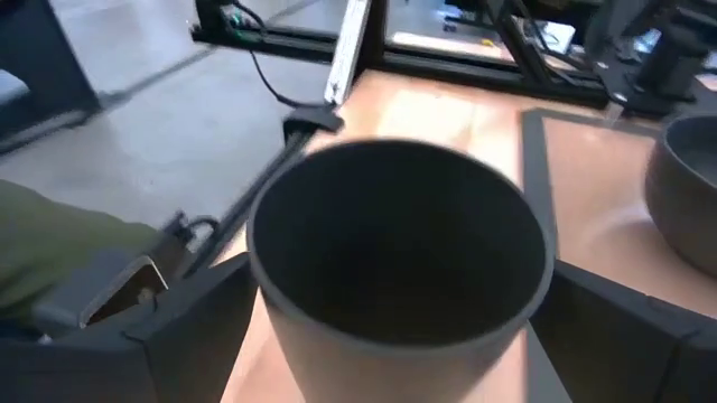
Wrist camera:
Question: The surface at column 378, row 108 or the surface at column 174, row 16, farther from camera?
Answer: surface at column 174, row 16

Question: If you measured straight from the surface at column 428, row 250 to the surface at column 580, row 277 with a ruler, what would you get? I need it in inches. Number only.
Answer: 2.3

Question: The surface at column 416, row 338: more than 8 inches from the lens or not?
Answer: No.

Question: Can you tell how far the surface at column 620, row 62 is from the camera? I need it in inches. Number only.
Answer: 19.4

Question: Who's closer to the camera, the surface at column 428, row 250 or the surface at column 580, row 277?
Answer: surface at column 580, row 277

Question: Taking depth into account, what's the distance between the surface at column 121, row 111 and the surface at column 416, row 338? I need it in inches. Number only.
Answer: 88.1

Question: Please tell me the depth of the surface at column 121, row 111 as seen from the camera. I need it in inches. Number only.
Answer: 75.2

